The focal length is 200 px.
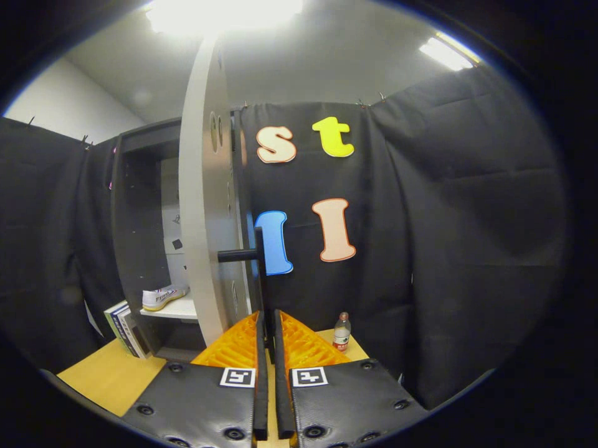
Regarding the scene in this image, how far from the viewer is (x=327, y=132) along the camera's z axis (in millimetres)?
759

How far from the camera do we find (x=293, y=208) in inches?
28.46

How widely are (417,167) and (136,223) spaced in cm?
107.7

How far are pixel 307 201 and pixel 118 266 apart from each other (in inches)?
25.43

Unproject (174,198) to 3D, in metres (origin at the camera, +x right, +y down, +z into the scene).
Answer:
(-0.454, -0.116, 0.646)

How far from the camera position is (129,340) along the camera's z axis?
0.391 meters

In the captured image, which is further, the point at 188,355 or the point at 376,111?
the point at 376,111

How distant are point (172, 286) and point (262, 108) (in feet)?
2.793

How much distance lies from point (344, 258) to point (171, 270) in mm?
652

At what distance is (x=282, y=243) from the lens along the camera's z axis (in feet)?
2.330

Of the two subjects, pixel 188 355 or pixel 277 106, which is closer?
pixel 188 355

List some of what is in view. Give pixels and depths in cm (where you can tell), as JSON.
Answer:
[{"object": "open cabinet door", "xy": [203, 199]}, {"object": "shelf", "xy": [175, 309], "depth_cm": 42.3}]

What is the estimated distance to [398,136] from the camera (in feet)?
2.513

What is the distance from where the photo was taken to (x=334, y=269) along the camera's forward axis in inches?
29.52

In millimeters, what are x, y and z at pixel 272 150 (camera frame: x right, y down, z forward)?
(-91, -314, 713)

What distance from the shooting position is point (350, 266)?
76.2 cm

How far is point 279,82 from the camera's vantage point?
1.149 metres
